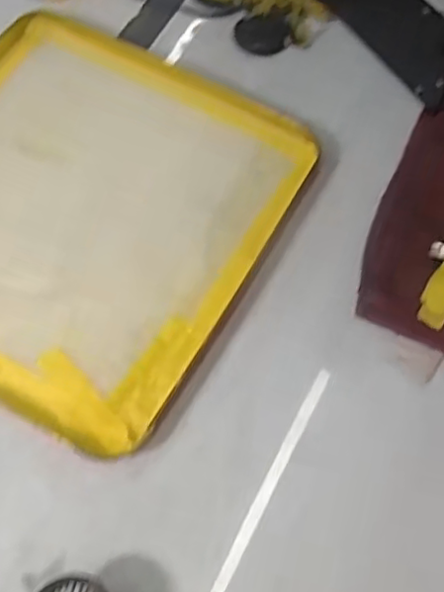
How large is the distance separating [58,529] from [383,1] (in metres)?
0.365

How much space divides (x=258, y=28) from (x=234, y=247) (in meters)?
0.173

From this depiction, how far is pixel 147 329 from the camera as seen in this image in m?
0.383

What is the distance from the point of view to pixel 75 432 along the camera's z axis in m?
0.365

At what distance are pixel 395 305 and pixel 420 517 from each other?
119 mm

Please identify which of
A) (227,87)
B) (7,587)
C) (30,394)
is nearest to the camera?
(7,587)

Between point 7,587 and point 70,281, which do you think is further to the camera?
point 70,281

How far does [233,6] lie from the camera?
1.509 feet

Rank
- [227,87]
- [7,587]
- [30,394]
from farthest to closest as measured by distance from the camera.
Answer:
1. [227,87]
2. [30,394]
3. [7,587]

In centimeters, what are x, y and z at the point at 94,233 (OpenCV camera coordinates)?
(-7.7, -3.9, 41.4)

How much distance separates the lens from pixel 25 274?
1.327 feet

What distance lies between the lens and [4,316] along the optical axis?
15.52 inches

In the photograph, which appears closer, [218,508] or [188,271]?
[218,508]

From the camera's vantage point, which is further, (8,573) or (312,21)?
(312,21)

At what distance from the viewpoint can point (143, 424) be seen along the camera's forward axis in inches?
14.35

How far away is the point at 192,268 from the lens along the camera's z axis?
0.398 meters

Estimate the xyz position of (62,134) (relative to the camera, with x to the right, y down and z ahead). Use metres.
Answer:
(-0.103, -0.108, 0.447)

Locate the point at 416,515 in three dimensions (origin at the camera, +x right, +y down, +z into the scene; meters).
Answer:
(0.110, 0.122, 0.350)

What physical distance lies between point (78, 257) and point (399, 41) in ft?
0.810

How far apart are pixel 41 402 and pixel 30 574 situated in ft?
0.287

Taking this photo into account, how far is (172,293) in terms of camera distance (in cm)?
39.1

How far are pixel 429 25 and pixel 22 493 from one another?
1.142ft

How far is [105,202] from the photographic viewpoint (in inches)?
16.69
